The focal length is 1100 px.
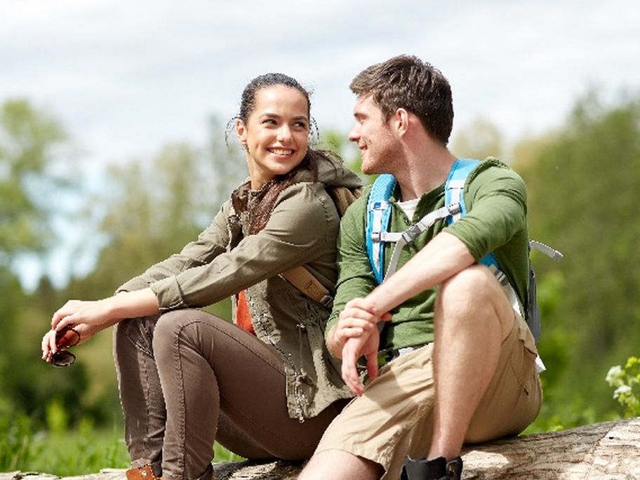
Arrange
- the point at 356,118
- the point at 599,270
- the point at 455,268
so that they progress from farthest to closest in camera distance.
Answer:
the point at 599,270, the point at 356,118, the point at 455,268

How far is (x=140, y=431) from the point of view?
411cm

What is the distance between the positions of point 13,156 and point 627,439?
46778 mm

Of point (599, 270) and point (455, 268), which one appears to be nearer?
point (455, 268)

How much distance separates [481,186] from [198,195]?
1237 inches

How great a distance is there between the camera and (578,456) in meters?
3.72

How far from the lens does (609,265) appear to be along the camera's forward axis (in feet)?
114

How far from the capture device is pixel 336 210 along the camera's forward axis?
13.8ft

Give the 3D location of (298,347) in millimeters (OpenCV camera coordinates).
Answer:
(-80, 405, 4117)

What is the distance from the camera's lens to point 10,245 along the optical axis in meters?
45.3

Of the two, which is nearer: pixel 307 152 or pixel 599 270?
pixel 307 152

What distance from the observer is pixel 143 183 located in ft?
130

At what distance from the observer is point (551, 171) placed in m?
35.4

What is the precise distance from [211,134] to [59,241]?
2339 cm

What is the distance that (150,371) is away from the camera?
406 centimetres

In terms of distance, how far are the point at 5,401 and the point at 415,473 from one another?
796 inches

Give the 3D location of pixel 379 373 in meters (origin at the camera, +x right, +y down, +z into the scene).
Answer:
(0.21, 0.47, 3.81)

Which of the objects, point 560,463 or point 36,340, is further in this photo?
point 36,340

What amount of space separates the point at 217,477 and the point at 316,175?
1.30 meters

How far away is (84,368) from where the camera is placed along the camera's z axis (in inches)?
1299

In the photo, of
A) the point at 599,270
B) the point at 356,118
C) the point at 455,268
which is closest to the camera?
the point at 455,268

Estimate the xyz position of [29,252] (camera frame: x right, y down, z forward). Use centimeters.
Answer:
(-1213, 55, 4611)

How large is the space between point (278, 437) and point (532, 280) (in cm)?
114
